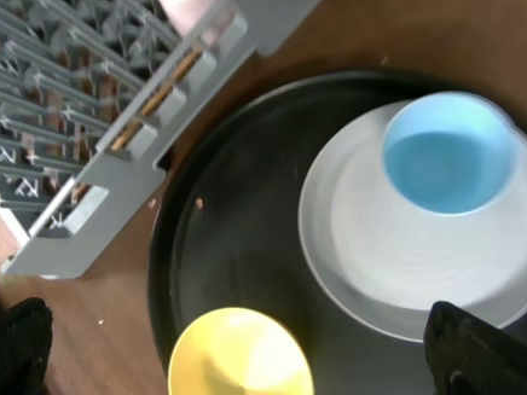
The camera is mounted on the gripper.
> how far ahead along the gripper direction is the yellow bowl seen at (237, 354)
180 mm
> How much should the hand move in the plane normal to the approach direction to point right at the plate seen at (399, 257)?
133 mm right / 123 mm down
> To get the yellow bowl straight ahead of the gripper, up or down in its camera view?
down
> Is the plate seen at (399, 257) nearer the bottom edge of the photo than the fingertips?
no
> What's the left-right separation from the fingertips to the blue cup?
153 mm right
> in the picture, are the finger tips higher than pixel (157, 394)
yes
